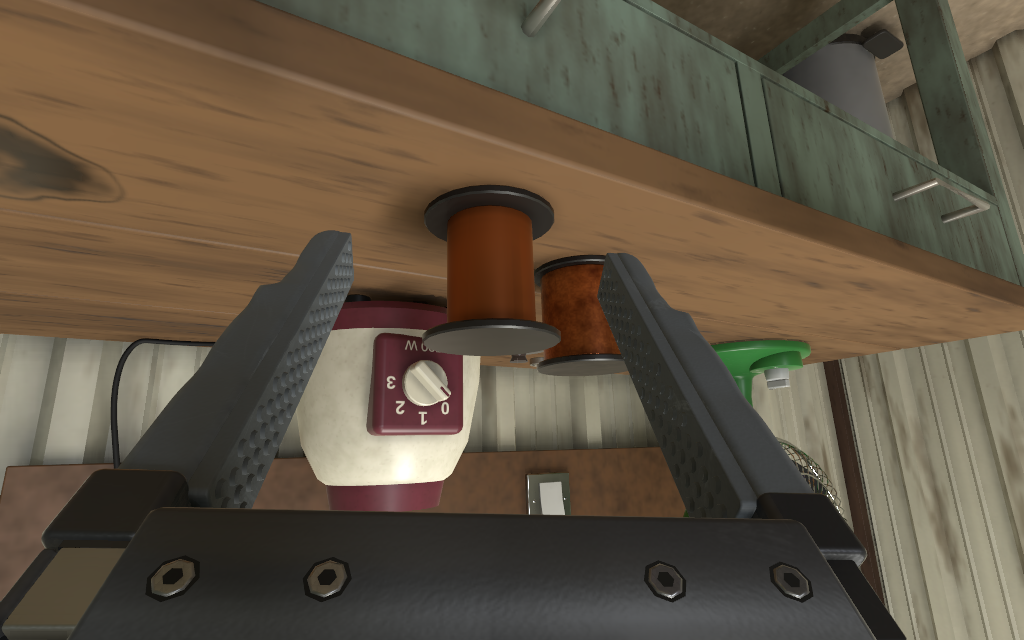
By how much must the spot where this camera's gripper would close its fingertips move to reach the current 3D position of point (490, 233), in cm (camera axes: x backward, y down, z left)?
(-11.6, -3.0, 0.2)

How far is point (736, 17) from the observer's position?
1.11m

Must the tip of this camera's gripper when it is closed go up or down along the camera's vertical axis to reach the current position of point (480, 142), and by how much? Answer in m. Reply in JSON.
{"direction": "up", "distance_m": 0.065}

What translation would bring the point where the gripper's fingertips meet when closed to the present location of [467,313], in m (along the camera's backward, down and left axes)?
(-0.108, 0.014, 0.014)

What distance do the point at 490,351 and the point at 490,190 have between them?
0.324 feet

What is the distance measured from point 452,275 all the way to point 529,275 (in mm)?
44

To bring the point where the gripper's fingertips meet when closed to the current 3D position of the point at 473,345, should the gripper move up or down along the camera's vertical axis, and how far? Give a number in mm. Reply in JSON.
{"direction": "down", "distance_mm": 33}

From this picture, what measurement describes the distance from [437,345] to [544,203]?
10.2 cm

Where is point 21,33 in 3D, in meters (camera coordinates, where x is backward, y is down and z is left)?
(-0.171, -0.096, 0.165)

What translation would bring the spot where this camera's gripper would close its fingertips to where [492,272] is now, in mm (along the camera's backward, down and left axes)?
(-111, -8, 0)

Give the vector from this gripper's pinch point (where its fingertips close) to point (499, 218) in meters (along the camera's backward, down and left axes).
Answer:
(-0.120, -0.039, -0.003)

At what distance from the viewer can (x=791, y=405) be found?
1.33 m

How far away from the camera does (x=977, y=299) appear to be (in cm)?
53.6

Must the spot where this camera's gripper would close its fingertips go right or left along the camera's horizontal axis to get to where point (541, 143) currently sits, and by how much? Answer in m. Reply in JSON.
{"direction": "right", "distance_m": 0.025}

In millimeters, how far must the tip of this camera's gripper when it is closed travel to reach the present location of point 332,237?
46

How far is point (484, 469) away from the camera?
806 millimetres

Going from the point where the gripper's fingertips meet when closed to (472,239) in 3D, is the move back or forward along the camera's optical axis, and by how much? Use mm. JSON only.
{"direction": "forward", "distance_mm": 117}

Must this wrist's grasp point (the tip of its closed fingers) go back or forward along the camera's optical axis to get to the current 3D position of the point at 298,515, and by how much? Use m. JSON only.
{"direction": "back", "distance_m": 0.107}

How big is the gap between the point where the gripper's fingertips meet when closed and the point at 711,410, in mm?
90

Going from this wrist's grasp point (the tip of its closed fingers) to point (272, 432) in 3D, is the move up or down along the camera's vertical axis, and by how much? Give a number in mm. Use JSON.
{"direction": "down", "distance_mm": 40}
